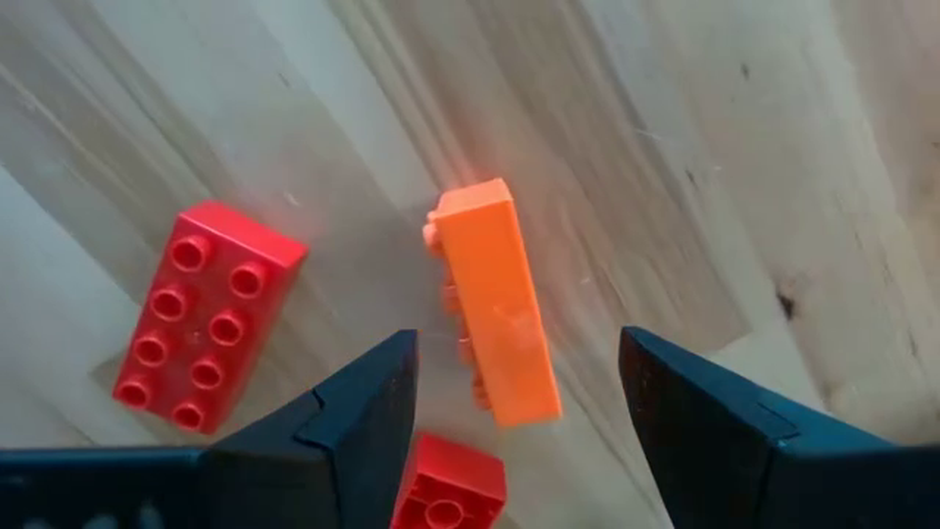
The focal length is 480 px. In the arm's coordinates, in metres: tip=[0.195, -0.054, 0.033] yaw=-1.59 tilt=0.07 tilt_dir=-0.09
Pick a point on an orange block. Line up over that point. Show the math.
Orange block: pixel (497, 300)
Spot straight below the gripper: (518, 313)
Error right in the image ≈ -0.006 m
Error up in the image ≈ 0.004 m
Image right, in the arm's axes = (cos(yaw), sin(yaw)) = (cos(-1.59), sin(-1.59)) = (-0.019, -1.000)
Image up, in the arm's axes = (-sin(yaw), cos(yaw)) = (1.000, -0.019)
Move = error right * image right + error up * image up = -0.006 * (-0.019, -1.000) + 0.004 * (1.000, -0.019) = (0.004, 0.006) m
Goal = tip + move = (0.195, -0.054) + (0.004, 0.006) = (0.199, -0.048) m
Length of the move = sqrt(0.004^2 + 0.006^2) = 0.007 m
Lined up before the move (within 0.02 m)? 0.007 < 0.02, so yes
